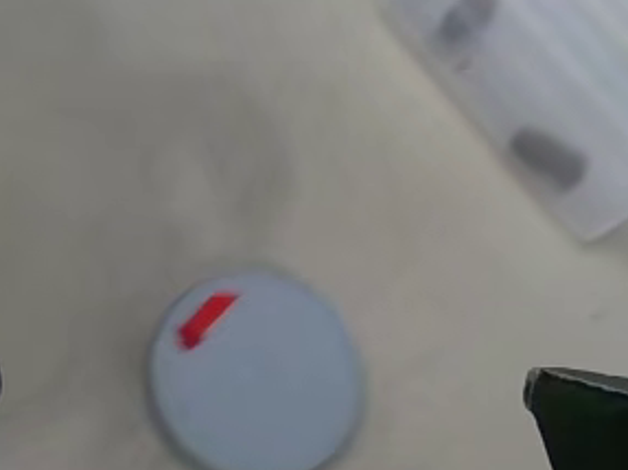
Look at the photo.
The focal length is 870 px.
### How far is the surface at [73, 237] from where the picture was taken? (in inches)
approximately 8 in

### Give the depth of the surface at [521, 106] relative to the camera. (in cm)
approximately 26 cm

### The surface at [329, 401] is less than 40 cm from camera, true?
yes

